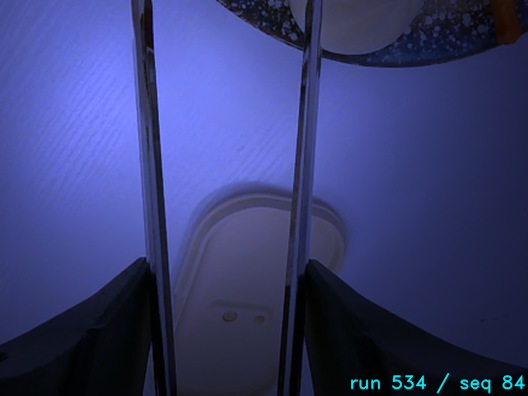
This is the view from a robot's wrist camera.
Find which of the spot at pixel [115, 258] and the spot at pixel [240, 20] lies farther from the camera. spot at pixel [115, 258]
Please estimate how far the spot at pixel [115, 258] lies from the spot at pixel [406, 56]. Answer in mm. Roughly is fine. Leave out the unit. 200
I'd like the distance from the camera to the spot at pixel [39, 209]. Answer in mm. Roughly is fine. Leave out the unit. 262
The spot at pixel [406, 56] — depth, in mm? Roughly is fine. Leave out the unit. 238
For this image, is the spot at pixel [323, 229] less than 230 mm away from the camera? no
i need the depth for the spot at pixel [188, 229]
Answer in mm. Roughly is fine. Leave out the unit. 287
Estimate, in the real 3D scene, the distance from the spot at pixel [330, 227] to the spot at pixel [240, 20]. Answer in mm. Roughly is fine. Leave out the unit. 134
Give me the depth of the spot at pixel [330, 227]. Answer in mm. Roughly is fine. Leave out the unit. 296
